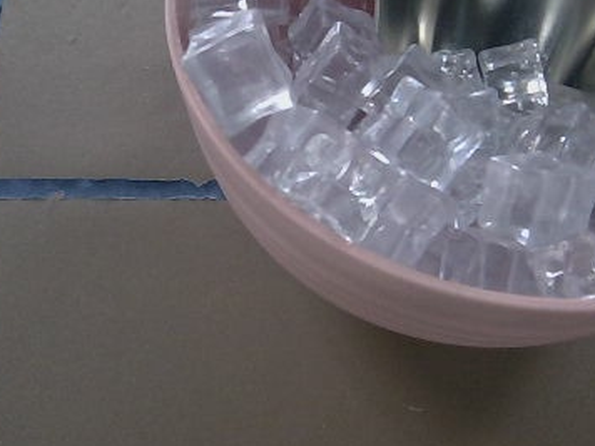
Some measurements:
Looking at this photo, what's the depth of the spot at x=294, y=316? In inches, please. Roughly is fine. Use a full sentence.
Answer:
Looking through the camera, the spot at x=294, y=316 is about 12 in away.
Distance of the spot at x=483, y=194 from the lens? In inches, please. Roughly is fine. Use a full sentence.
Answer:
In camera coordinates, the spot at x=483, y=194 has a depth of 9 in.
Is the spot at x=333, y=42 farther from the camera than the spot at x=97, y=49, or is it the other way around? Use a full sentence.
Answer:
Checking the spot at x=333, y=42 against the spot at x=97, y=49, the farther from the camera turns out to be the spot at x=97, y=49.
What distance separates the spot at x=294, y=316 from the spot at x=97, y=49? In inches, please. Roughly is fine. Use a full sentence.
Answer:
The distance from the spot at x=294, y=316 to the spot at x=97, y=49 is 6 in.
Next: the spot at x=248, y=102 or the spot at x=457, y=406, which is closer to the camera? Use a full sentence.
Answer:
For the spot at x=248, y=102 versus the spot at x=457, y=406, closer to the camera is the spot at x=248, y=102.
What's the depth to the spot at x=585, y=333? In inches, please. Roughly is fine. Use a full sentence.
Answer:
Looking through the camera, the spot at x=585, y=333 is about 9 in away.
